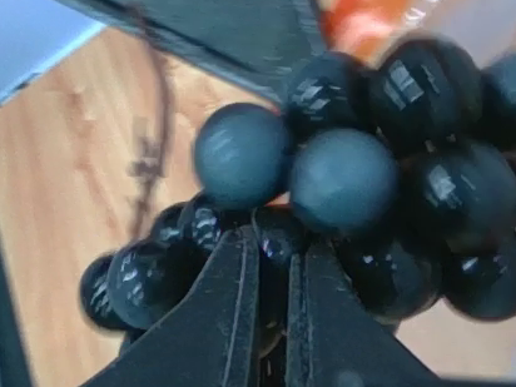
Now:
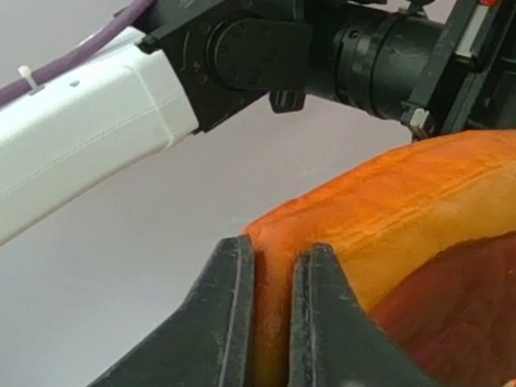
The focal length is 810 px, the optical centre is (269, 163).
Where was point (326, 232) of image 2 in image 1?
moved
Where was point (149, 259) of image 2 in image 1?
out of view
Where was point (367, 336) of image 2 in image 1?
on the gripper
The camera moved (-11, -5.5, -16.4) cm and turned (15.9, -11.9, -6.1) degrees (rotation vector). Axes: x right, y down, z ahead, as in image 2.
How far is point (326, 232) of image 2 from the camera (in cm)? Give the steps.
Same point in image 1: it moved, so can't triangulate
Estimated depth ~ 14.0 cm
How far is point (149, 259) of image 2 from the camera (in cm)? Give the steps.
Same point in image 1: out of view, so can't triangulate
Estimated depth ~ 79.5 cm
